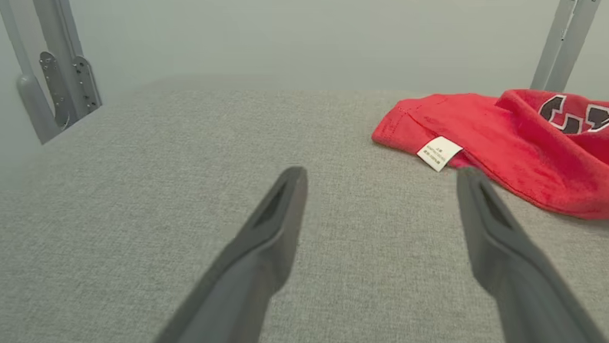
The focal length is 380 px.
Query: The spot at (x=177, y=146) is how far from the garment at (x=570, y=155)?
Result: 32.6 cm.
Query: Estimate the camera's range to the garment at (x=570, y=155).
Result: 26.0 cm.
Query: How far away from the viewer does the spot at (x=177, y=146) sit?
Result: 35.0 cm.
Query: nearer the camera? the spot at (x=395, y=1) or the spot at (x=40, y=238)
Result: The spot at (x=40, y=238).
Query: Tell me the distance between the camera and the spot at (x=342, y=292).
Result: 22.2 cm.
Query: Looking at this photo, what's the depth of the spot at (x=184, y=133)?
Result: 37.1 cm.
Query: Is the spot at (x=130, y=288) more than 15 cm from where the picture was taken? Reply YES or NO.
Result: YES.
